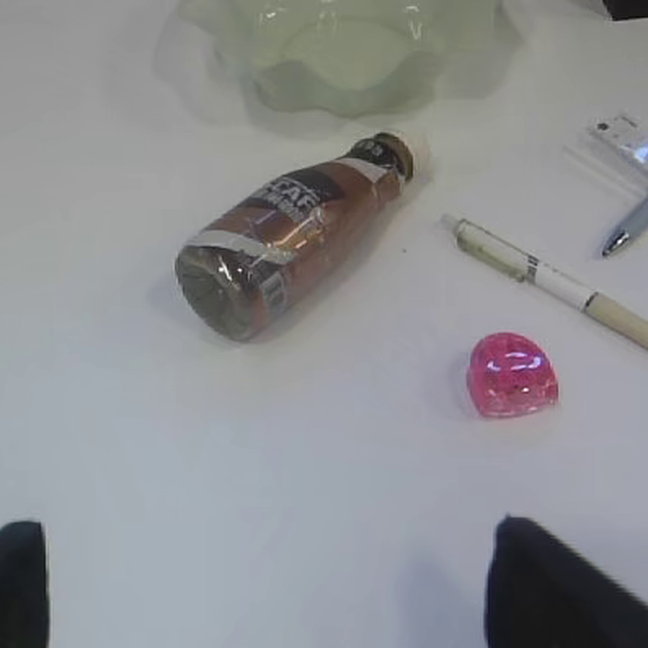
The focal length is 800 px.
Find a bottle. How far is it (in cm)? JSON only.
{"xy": [252, 265], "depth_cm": 38.7}
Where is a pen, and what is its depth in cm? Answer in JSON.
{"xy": [475, 240], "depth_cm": 44.6}
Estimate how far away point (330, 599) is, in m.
0.342
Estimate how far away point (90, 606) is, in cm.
35.1
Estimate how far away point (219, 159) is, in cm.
52.0
